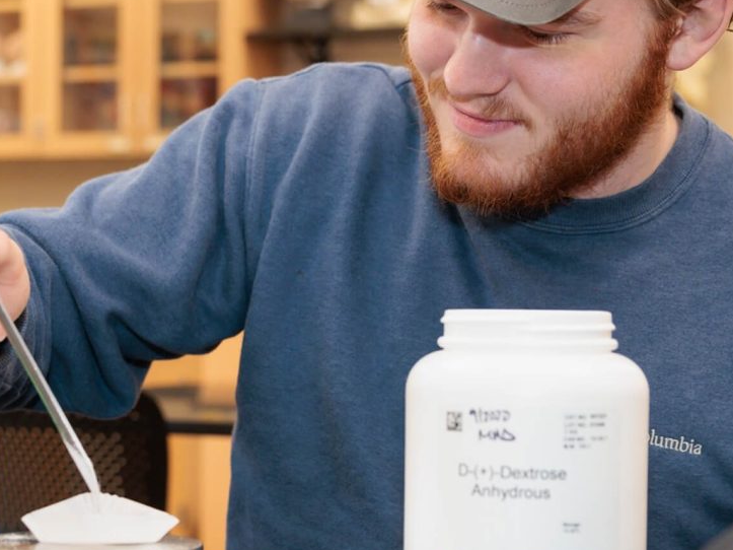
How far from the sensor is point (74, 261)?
1.28 m

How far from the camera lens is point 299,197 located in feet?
4.43

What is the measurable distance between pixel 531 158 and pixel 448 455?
1.61 ft

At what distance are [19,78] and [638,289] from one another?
13.7 ft

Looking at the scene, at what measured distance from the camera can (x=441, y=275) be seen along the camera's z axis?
1306mm

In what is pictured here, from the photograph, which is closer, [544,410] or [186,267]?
[544,410]

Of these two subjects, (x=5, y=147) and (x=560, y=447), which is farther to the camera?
(x=5, y=147)

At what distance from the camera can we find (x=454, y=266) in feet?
4.29

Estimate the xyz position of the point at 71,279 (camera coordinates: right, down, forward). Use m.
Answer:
(-0.23, 0.00, 1.27)

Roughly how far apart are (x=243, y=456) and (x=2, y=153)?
4.00 m

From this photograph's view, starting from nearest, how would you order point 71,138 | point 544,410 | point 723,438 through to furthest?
point 544,410
point 723,438
point 71,138

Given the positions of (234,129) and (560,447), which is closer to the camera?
(560,447)

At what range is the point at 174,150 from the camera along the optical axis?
1.40 meters

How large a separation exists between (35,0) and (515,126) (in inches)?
161

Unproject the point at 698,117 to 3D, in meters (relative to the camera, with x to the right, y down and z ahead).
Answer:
(0.26, -0.12, 1.36)

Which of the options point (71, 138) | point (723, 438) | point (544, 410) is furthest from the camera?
point (71, 138)

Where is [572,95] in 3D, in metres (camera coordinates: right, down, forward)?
(0.15, -0.13, 1.26)

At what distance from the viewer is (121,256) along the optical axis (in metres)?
1.31

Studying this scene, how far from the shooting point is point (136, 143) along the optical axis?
16.5ft

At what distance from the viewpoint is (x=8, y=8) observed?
5.17 meters

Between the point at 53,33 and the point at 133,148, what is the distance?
45cm

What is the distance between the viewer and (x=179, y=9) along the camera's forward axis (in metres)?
5.03

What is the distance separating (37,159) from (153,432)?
145 inches
